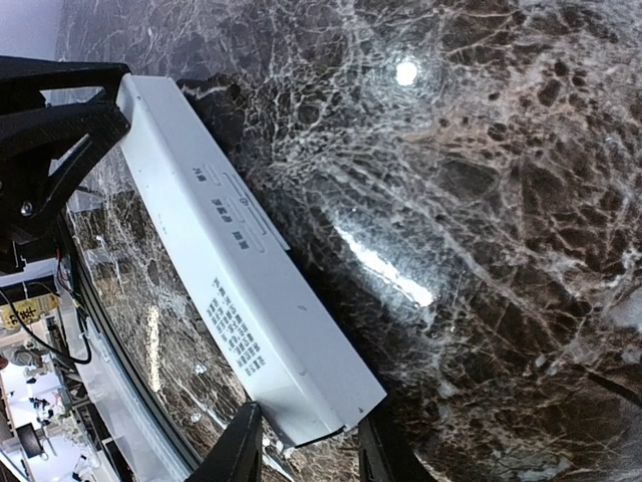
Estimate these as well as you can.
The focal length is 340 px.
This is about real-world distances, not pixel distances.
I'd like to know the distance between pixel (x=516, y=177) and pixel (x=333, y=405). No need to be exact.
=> around 0.07 meters
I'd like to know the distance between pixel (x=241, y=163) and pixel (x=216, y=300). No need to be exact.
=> around 0.05 meters
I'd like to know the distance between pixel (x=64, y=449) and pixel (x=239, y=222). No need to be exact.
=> around 3.63 meters
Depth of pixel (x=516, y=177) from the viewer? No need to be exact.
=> around 0.06 meters
